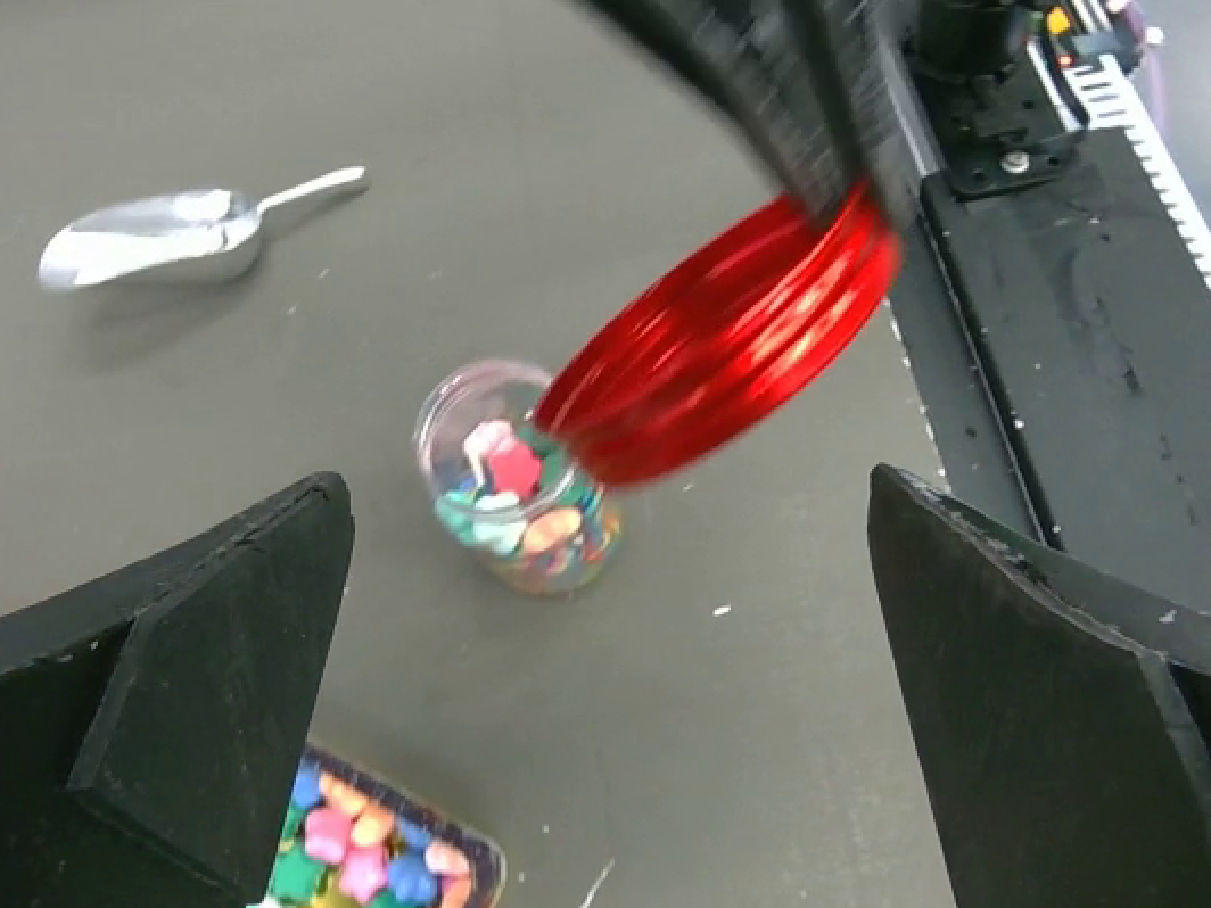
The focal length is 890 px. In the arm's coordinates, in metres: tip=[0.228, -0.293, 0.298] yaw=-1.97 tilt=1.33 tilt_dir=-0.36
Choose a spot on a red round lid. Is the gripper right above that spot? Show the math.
Red round lid: pixel (736, 331)
Going straight down, the gripper lands at: (604, 493)
Error right in the image ≈ 0.024 m
Error up in the image ≈ 0.011 m
Image right, in the arm's axes = (cos(yaw), sin(yaw)) = (cos(-1.97), sin(-1.97)) = (-0.389, -0.921)
Image up, in the arm's axes = (-sin(yaw), cos(yaw)) = (0.921, -0.389)
Move = error right × image right + error up × image up = 0.024 × (-0.389, -0.921) + 0.011 × (0.921, -0.389) = (0.001, -0.026) m
Target = tip + move = (0.228, -0.293) + (0.001, -0.026) = (0.229, -0.319) m
Distance to move = √(0.001² + (-0.026)²) = 0.026 m
Lined up (within 0.02 m)? 0.026 ≥ 0.02, so no
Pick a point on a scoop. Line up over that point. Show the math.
Scoop: pixel (185, 235)
Going straight down, the gripper lands at: (604, 493)
Error right in the image ≈ -0.278 m
Error up in the image ≈ 0.241 m
Image right, in the arm's axes = (cos(yaw), sin(yaw)) = (cos(-1.97), sin(-1.97)) = (-0.389, -0.921)
Image up, in the arm's axes = (-sin(yaw), cos(yaw)) = (0.921, -0.389)
Move = error right × image right + error up × image up = -0.278 × (-0.389, -0.921) + 0.241 × (0.921, -0.389) = (0.330, 0.162) m
Target = tip + move = (0.228, -0.293) + (0.330, 0.162) = (0.558, -0.131) m
Distance to move = √(0.330² + 0.162²) = 0.368 m
Lined up already (within 0.02 m)? 0.368 ≥ 0.02, so no
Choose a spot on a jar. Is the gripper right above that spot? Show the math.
Jar: pixel (508, 492)
Going straight down, the gripper lands at: (604, 493)
Error right in the image ≈ -0.072 m
Error up in the image ≈ 0.067 m
Image right, in the arm's axes = (cos(yaw), sin(yaw)) = (cos(-1.97), sin(-1.97)) = (-0.389, -0.921)
Image up, in the arm's axes = (-sin(yaw), cos(yaw)) = (0.921, -0.389)
Move = error right × image right + error up × image up = -0.072 × (-0.389, -0.921) + 0.067 × (0.921, -0.389) = (0.090, 0.040) m
Target = tip + move = (0.228, -0.293) + (0.090, 0.040) = (0.318, -0.253) m
Distance to move = √(0.090² + 0.040²) = 0.098 m
Lined up (within 0.02 m)? 0.098 ≥ 0.02, so no
